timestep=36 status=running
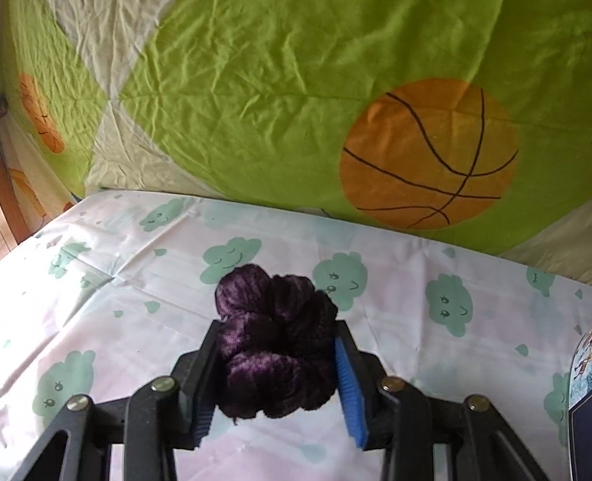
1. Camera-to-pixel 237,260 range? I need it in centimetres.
25.2 cm
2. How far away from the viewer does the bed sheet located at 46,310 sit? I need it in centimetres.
18.6 cm
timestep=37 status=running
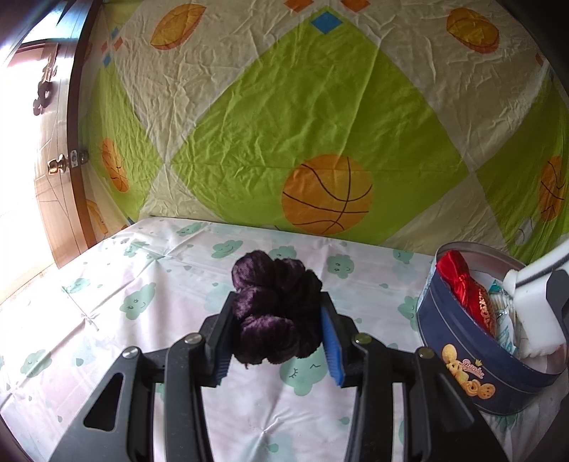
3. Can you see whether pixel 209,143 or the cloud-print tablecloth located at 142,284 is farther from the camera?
Pixel 209,143
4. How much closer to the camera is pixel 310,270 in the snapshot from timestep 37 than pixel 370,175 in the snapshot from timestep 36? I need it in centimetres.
11.7 cm
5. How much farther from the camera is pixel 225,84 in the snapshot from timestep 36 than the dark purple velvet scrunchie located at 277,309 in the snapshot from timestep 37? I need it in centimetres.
11.4 cm
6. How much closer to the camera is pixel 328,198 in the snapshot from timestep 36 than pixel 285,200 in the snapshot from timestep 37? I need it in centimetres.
8.9 cm
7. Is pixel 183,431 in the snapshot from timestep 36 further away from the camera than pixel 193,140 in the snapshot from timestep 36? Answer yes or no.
No
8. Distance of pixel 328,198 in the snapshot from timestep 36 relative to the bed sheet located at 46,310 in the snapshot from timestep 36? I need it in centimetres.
28.3 cm
